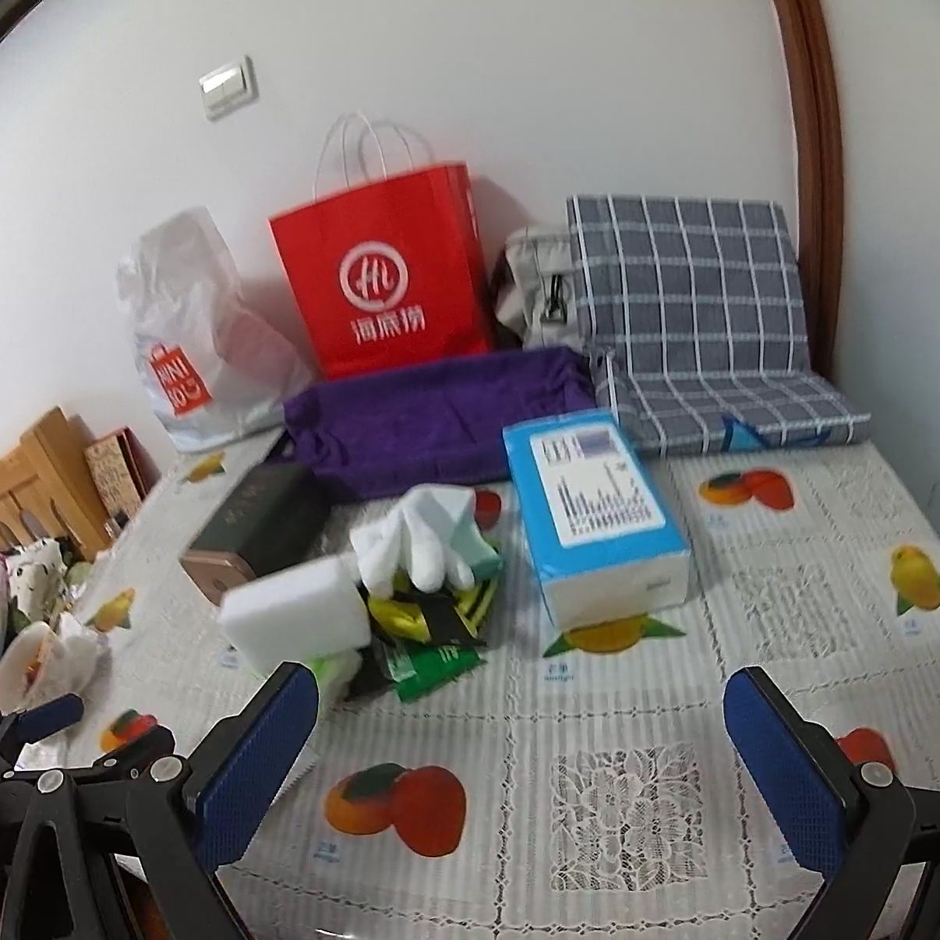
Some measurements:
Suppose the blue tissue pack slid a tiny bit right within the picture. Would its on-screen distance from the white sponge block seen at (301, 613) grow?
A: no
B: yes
B: yes
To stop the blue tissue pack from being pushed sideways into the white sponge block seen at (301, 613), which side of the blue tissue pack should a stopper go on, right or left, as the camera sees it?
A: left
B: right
A: left
